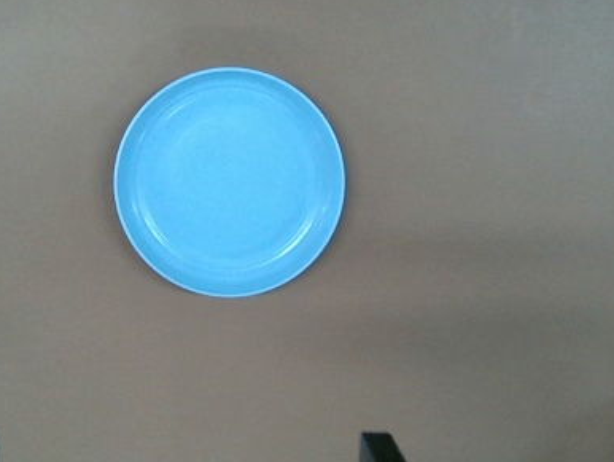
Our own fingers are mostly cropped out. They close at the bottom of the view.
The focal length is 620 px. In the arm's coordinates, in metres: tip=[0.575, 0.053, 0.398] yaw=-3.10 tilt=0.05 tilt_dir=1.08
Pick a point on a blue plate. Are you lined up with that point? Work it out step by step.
Blue plate: pixel (229, 164)
Going straight down, the gripper lands at: (219, 220)
Offset right in the picture ≈ 0.010 m
Offset up in the picture ≈ 0.050 m
Picture right, in the arm's axes = (cos(yaw), sin(yaw)) = (cos(-3.10), sin(-3.10)) = (-0.999, -0.042)
Picture up, in the arm's axes = (-sin(yaw), cos(yaw)) = (0.042, -0.999)
Move = offset right × picture right + offset up × picture up = 0.010 × (-0.999, -0.042) + 0.050 × (0.042, -0.999) = (-0.008, -0.050) m
Goal = tip + move = (0.575, 0.053) + (-0.008, -0.050) = (0.567, 0.003) m
Length of the move = √((-0.008)² + (-0.050)²) = 0.051 m
Lined up (within 0.02 m)? 0.051 ≥ 0.02, so no
